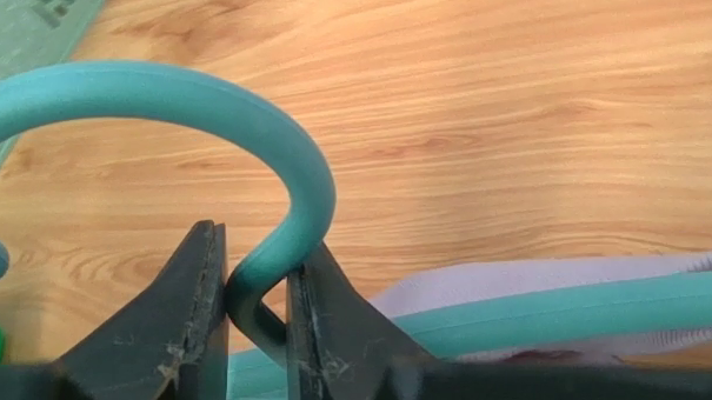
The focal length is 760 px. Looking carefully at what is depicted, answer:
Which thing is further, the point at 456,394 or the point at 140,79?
the point at 140,79

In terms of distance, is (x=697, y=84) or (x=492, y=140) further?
(x=492, y=140)

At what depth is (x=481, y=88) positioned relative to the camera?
0.37 meters

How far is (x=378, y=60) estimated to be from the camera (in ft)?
1.35

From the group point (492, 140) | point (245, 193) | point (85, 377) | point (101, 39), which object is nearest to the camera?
point (85, 377)

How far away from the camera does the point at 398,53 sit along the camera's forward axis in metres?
0.41

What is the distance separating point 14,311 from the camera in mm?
466

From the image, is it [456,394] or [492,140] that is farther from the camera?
[492,140]

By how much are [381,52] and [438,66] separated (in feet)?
0.13

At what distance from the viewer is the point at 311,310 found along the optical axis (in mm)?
106

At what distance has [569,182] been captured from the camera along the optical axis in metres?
0.33

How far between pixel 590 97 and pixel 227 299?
0.25m

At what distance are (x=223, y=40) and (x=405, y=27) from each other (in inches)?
5.47

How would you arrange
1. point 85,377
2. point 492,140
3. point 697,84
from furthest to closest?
point 492,140 → point 697,84 → point 85,377

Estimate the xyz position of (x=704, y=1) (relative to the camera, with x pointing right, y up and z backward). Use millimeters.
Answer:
(145, 84, -335)

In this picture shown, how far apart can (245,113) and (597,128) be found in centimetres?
26.1

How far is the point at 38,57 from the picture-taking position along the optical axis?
56.9cm

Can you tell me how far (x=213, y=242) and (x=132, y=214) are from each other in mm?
334

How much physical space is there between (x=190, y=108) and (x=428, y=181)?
0.27 m

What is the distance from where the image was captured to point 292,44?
45.4 centimetres

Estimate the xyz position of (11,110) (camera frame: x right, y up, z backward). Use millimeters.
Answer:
(-43, 11, -89)

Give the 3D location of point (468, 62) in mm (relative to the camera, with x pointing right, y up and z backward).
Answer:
(54, 68, -381)

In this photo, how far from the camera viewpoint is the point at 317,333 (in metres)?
0.10
